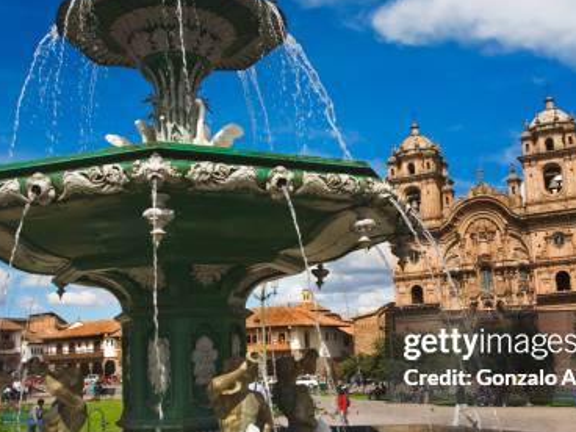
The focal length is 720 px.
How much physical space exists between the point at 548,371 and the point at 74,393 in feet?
104

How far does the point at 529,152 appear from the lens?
62.8m

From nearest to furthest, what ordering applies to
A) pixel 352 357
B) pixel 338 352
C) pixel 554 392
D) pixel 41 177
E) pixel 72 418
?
pixel 41 177, pixel 72 418, pixel 554 392, pixel 352 357, pixel 338 352

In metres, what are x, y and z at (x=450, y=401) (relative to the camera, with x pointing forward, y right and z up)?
(34.00, 7.78, -8.91)

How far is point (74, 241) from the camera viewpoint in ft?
24.3

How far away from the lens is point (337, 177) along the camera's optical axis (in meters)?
6.31

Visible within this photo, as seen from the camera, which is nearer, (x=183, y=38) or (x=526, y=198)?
(x=183, y=38)

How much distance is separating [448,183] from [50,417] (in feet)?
225

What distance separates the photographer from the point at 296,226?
681 centimetres

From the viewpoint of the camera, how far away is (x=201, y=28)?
823cm

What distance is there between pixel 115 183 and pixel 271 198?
130cm

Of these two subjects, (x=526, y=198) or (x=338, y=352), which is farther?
(x=338, y=352)

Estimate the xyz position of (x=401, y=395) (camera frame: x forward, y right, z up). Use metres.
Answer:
(35.40, 5.67, -8.95)

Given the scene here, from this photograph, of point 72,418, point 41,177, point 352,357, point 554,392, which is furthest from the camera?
point 352,357

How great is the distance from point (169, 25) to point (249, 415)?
4352 mm

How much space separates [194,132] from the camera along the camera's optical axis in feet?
26.9

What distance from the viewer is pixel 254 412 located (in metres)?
6.73

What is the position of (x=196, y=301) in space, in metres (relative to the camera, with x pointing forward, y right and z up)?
(7.92, -1.01, -0.95)

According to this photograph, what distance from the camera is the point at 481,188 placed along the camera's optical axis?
6431cm

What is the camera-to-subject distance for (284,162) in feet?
19.8

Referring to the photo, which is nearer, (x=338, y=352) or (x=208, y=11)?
(x=208, y=11)

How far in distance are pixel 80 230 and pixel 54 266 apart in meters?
2.08

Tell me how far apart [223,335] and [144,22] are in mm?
3576
